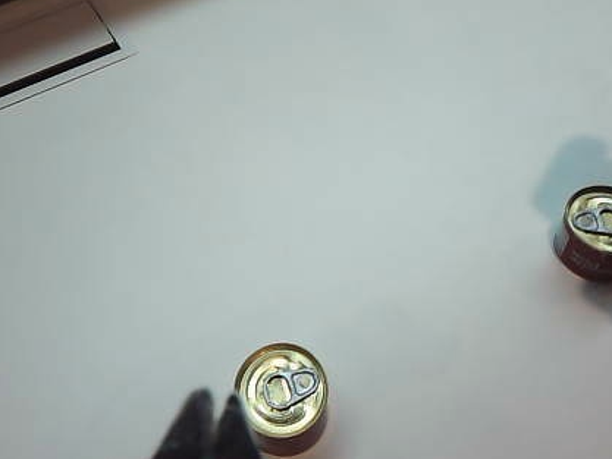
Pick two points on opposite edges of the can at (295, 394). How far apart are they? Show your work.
True span: about 4.5 cm
Opposite edges: (246, 413), (327, 382)
Span in pixels = sqrt((327 - 246)^2 + (413 - 382)^2) = 87 px
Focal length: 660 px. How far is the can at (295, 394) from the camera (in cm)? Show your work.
Distance = focal length * true span / span in pixels = 660 * 4.5 / 87 = 34.1 cm
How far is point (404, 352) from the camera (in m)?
0.434
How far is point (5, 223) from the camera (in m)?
0.525
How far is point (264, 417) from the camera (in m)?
0.347
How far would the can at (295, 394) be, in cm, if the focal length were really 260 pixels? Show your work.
Distance = focal length * true span / span in pixels = 260 * 4.5 / 87 = 13.4 cm
